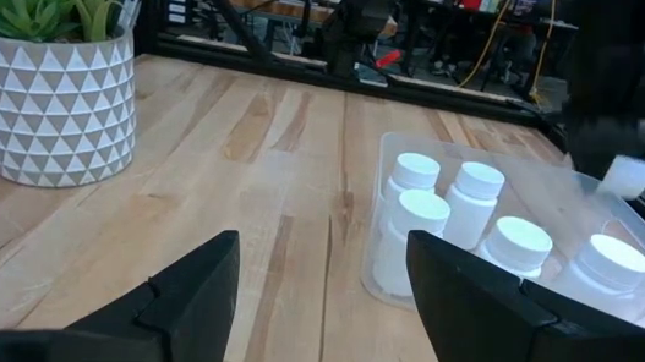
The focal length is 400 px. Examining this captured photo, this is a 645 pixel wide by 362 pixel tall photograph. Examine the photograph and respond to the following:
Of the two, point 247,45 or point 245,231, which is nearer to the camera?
point 245,231

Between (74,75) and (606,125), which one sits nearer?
(74,75)

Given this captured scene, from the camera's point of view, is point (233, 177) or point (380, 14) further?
point (380, 14)

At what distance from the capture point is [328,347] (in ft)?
0.825

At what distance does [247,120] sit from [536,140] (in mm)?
487

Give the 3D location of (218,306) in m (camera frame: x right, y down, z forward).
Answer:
(-0.022, 0.027, 0.084)

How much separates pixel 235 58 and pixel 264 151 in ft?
1.125

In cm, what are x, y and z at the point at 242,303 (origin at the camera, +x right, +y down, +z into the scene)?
(-5.5, 8.4, 26.8)

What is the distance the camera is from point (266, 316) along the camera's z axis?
26.3 cm

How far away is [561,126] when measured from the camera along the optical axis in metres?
0.716

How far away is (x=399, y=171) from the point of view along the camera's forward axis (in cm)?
32.6

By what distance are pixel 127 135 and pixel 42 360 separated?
37.2 cm

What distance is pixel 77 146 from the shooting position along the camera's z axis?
0.320 metres

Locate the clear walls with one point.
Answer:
[377,229]

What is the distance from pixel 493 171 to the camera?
13.66 inches

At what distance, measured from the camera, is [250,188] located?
1.293 ft

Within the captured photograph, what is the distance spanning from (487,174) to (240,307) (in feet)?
0.745

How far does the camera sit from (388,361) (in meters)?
0.253
